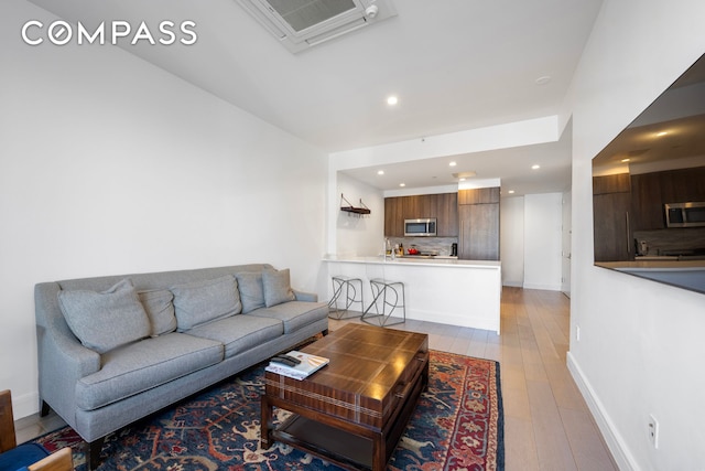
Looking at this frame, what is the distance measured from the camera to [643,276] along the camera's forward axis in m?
1.27

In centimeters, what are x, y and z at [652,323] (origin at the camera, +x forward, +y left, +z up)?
(134, -138, -40)

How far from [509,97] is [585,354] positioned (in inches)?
102

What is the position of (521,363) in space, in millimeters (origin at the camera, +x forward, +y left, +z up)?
(2904, -1683, -1272)

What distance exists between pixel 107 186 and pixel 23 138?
0.54 m

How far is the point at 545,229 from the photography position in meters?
7.16

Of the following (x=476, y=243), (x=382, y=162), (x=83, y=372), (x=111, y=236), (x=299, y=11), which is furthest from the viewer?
(x=476, y=243)

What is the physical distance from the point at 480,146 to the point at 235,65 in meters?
3.14

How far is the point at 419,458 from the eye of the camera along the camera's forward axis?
1.64 metres

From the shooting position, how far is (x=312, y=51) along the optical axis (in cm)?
247

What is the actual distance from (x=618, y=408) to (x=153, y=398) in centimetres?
279

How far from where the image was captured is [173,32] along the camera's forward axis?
7.61 ft

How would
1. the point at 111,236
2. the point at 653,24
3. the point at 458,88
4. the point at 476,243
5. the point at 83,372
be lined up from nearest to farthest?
the point at 653,24 → the point at 83,372 → the point at 111,236 → the point at 458,88 → the point at 476,243

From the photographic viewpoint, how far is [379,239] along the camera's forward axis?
7121 mm

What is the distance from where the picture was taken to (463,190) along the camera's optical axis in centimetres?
607

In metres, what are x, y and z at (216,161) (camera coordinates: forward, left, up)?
(3.27, 1.53, 0.83)

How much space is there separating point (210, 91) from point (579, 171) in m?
3.67

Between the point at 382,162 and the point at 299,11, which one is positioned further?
the point at 382,162

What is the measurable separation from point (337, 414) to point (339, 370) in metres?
0.26

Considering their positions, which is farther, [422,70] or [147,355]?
[422,70]

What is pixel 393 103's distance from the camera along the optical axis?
3350 millimetres

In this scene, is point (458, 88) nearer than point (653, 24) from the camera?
No

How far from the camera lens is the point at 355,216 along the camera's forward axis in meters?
6.03
